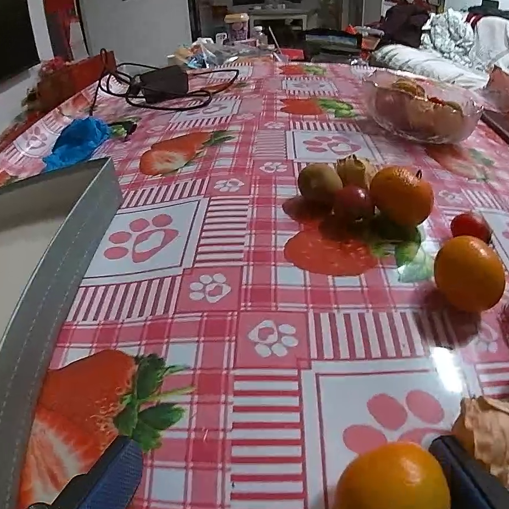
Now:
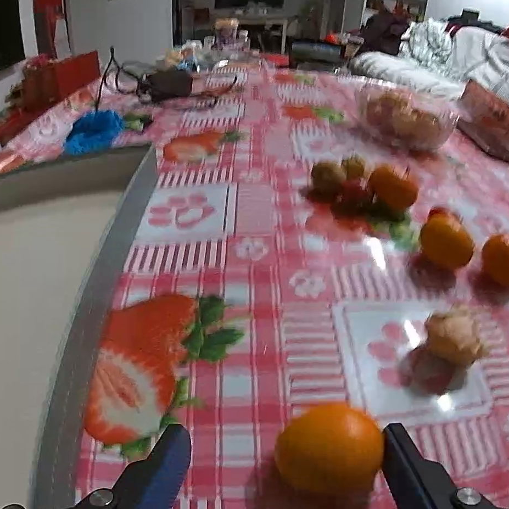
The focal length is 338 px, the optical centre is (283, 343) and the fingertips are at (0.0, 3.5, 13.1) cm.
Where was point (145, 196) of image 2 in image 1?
[98, 222]
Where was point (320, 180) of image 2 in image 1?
[308, 189]
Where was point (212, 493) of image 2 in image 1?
out of view
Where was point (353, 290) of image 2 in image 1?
[334, 345]
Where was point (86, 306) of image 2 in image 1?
[5, 367]
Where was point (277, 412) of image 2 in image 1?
out of view
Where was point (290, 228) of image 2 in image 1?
[263, 256]
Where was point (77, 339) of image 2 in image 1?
out of view
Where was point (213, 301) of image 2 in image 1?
[154, 362]
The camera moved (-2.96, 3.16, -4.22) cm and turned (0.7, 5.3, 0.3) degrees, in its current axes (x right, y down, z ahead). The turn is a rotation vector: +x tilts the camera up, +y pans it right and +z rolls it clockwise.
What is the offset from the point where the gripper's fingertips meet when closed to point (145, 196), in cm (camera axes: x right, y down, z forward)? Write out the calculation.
Same point in image 1: (98, 222)
Lens distortion: too large to triangulate
Estimated depth ≈ 20.4 cm
Right of the camera ≈ -9.6 cm
Down from the camera ≈ -10.2 cm
From the fingertips = (right, down, depth) − fingertips = (-9.6, -10.2, 20.4) − (0.0, 3.5, 13.1) = (-9.6, -13.7, 7.3) cm
Between the fingers? no
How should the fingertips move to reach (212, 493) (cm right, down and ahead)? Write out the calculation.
Same point in image 1: out of view, so can't triangulate
Estimated depth ≈ 11.6 cm
Right of the camera ≈ -2.7 cm
Down from the camera ≈ 5.6 cm
From the fingertips = (right, down, depth) − fingertips = (-2.7, 5.6, 11.6) − (0.0, 3.5, 13.1) = (-2.7, 2.1, -1.5) cm
Between the fingers? maybe
